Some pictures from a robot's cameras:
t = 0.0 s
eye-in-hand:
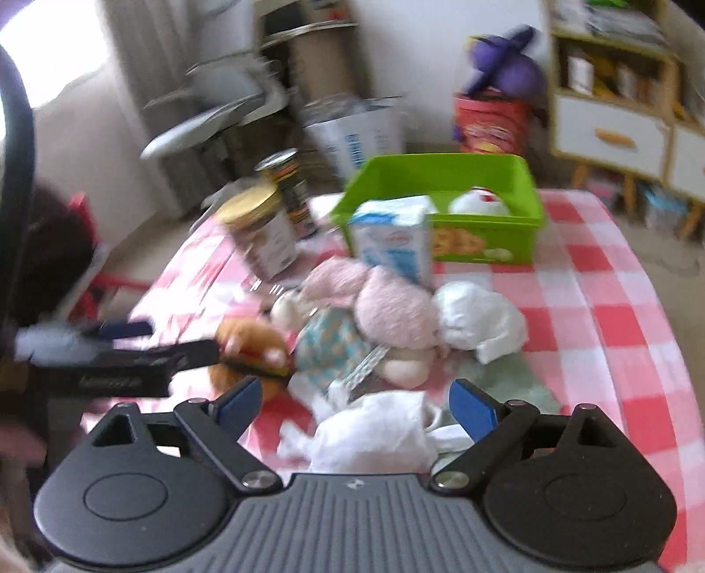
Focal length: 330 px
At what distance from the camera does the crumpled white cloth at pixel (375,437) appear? approximately 0.195 meters
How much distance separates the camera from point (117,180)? approximately 1.270 meters
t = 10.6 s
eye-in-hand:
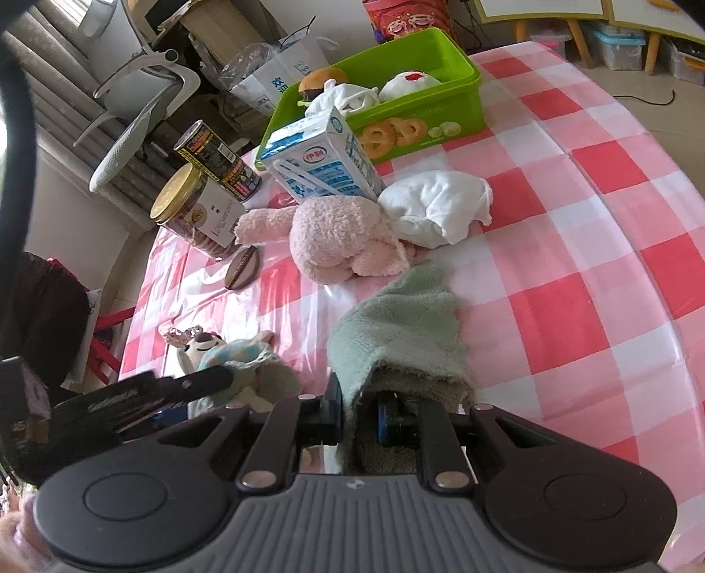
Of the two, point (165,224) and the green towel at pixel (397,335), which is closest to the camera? the green towel at pixel (397,335)
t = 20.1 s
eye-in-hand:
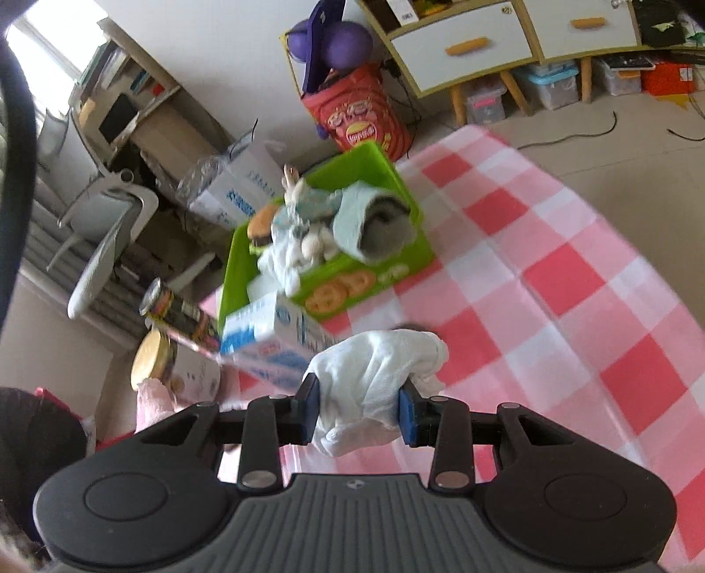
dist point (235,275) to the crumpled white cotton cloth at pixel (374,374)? approximately 0.337 meters
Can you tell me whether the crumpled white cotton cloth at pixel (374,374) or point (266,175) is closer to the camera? the crumpled white cotton cloth at pixel (374,374)
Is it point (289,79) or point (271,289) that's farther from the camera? point (289,79)
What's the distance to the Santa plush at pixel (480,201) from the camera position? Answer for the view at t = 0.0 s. approximately 0.346 meters
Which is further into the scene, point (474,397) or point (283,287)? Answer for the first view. point (283,287)
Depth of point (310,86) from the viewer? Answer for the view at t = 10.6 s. approximately 0.353 meters
